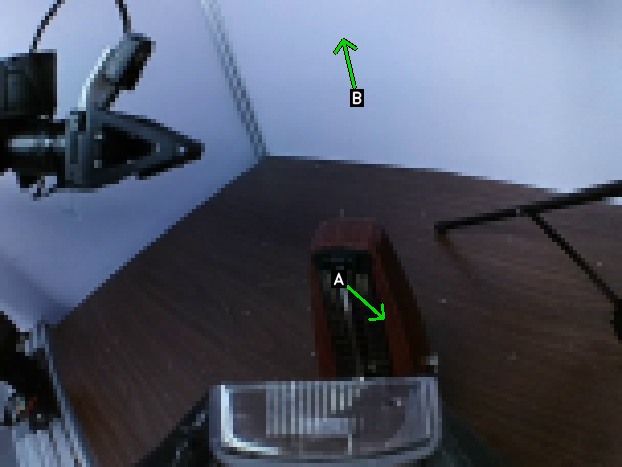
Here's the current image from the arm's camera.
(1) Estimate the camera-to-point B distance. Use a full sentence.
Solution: Point B lies at roughly 559 mm from the camera.
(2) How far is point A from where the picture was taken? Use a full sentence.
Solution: The camera is separated from point A by 187 mm.
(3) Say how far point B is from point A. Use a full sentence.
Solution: In the real scene, point B and point A are separated by 557 mm, point to point.
